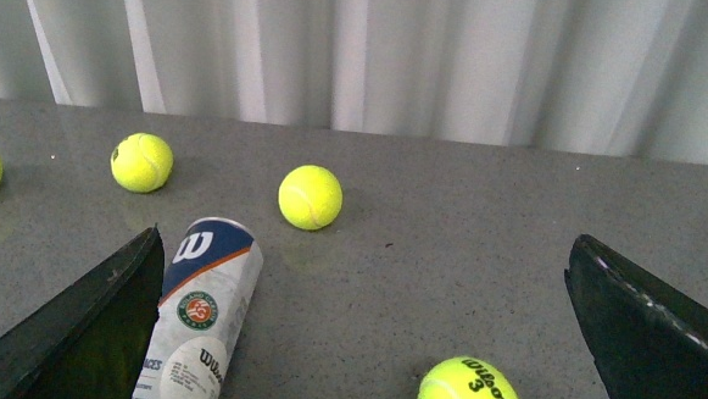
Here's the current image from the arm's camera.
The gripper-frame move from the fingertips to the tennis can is 9.0 centimeters left, 20.9 centimeters down and 19.0 centimeters forward.
